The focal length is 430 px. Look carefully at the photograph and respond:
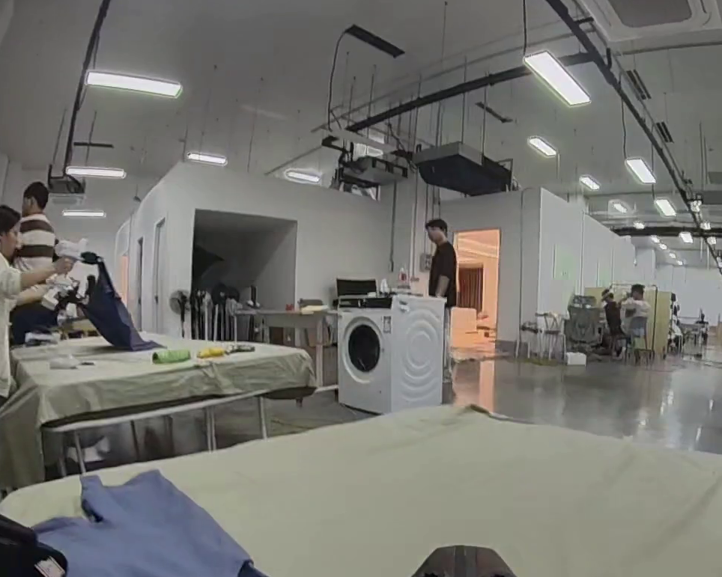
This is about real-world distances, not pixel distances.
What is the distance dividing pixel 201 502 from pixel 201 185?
6554 millimetres

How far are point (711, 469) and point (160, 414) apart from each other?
1550mm

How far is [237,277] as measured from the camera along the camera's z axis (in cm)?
822.7

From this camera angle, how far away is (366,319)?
296.6 centimetres

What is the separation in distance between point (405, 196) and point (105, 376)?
734.1 centimetres

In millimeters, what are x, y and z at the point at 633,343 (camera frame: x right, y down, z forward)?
(4271, 735, 5743)

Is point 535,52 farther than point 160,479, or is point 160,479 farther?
point 535,52

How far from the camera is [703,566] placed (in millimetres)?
292

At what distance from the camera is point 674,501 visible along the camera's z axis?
0.468 m

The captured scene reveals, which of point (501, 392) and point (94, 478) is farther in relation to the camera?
point (501, 392)

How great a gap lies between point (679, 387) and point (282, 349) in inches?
172.42

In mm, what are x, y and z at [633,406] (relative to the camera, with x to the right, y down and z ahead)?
(2381, 982, 3093)

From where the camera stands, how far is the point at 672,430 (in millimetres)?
2319

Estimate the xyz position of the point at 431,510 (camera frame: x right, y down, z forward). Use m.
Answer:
(0.088, 0.306, 0.529)

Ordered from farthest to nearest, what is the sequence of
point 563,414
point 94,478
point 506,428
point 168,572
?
point 563,414, point 506,428, point 94,478, point 168,572

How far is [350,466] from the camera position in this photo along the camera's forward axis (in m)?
0.717

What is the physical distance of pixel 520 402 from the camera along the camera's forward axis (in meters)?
3.471

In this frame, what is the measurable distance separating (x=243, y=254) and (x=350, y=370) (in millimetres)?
5639

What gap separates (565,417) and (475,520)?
2.854 m

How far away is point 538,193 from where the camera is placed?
6.836 meters

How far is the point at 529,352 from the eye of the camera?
6.509m

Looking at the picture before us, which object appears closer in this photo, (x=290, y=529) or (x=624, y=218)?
(x=290, y=529)

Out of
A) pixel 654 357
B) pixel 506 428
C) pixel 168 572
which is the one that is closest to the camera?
pixel 168 572
